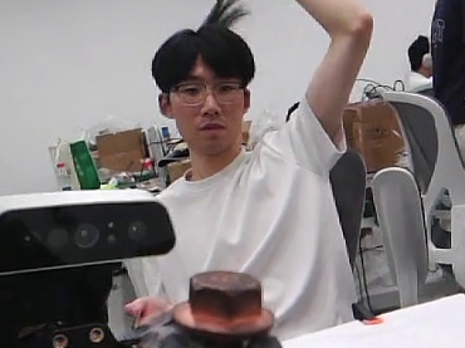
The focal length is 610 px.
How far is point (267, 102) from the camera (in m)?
3.85
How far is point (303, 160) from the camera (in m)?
0.99
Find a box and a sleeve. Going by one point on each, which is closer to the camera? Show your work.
Box: at (120, 150), depth ≈ 356.8 cm
Sleeve: at (302, 140), depth ≈ 99.1 cm
Depths: 99.1 < 356.8
Answer: sleeve
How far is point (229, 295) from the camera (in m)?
0.11
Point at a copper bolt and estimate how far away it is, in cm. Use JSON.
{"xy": [223, 307], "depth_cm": 11.4}
